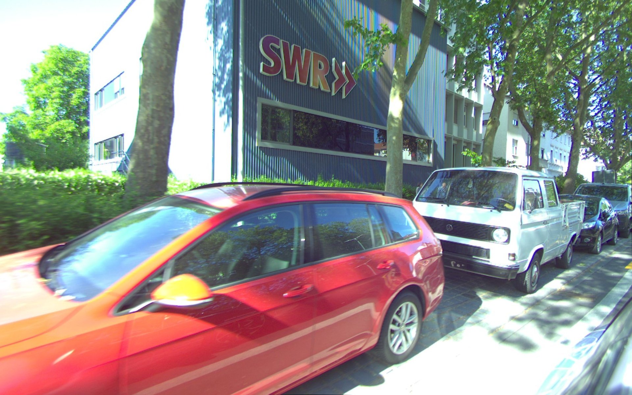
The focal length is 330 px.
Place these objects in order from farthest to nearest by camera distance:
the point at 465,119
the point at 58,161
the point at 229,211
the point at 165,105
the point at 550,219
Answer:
the point at 465,119 > the point at 58,161 > the point at 550,219 > the point at 165,105 > the point at 229,211

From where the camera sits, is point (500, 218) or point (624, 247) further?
point (624, 247)

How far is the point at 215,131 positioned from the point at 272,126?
14.6ft

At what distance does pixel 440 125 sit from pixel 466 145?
8.13m

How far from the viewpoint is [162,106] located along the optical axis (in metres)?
4.46

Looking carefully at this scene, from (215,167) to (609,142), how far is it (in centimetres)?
4138

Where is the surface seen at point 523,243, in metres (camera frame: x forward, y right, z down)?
(4.50, 2.91, 0.65)

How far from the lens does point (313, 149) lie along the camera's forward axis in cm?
1510

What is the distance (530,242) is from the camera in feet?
15.3

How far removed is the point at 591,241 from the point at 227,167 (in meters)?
11.4

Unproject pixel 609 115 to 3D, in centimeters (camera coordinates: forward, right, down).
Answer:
(3271, 2975, -753)

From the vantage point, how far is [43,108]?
126 ft

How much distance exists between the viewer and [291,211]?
2.24 metres

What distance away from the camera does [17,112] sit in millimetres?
38175

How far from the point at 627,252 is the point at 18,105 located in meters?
53.5

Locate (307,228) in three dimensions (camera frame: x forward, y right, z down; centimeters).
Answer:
(368, -5, 38)

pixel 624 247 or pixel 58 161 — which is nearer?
pixel 624 247

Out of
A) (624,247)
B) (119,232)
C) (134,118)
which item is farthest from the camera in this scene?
(134,118)

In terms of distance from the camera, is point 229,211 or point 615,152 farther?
point 615,152

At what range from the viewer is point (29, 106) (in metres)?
37.8

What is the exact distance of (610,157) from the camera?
28.3 metres

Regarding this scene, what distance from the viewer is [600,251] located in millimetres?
8311

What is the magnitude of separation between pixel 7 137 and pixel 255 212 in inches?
732
